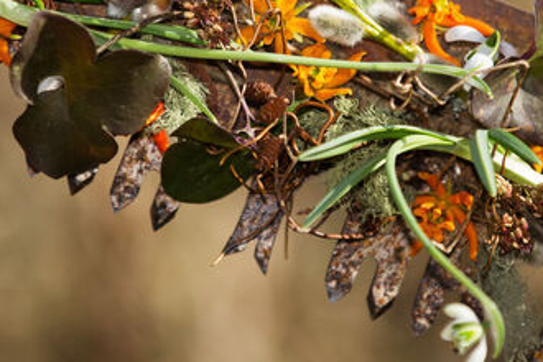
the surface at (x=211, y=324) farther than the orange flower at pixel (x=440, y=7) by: 126mm
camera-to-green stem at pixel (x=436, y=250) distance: 300mm
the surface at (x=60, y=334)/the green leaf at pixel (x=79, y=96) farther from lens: The surface at (x=60, y=334)
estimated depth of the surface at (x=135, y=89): 300mm
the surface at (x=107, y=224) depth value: 467mm
